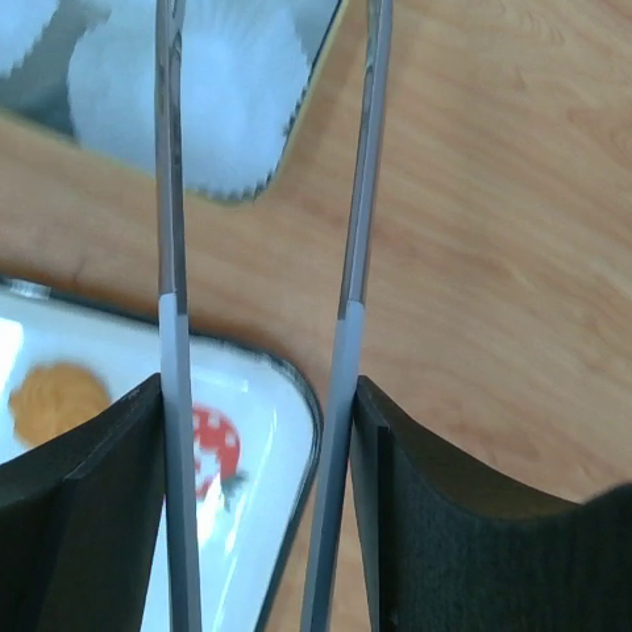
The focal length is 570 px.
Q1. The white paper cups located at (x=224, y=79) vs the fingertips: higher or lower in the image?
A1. In the image, the white paper cups located at (x=224, y=79) appears higher than the fingertips.

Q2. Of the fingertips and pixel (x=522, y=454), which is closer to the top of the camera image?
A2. The fingertips are closer to the top edge than pixel (x=522, y=454).

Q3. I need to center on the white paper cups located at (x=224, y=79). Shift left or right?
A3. For alignment with the white paper cups located at (x=224, y=79), the direction of travel is left.

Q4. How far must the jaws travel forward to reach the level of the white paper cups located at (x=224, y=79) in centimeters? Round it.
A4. Along where the gripper points, the separation between its tips and the white paper cups located at (x=224, y=79) is 14 cm.

